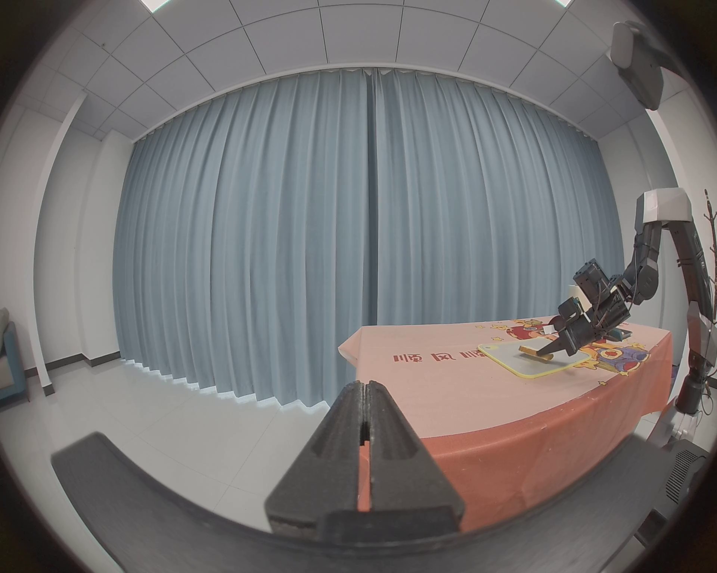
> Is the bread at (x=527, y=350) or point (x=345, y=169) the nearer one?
the bread at (x=527, y=350)
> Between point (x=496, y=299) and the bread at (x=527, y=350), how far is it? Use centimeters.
103.4 cm
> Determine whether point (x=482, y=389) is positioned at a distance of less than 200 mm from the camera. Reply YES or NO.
NO
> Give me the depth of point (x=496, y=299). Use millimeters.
1187 mm
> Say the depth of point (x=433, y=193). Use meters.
1.185 m
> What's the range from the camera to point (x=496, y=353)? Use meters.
0.396 m
